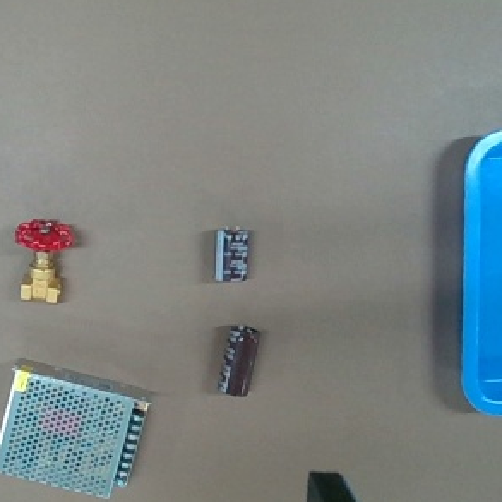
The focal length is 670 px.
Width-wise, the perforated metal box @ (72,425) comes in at 12.4 cm.
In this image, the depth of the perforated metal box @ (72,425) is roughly 60.9 cm.
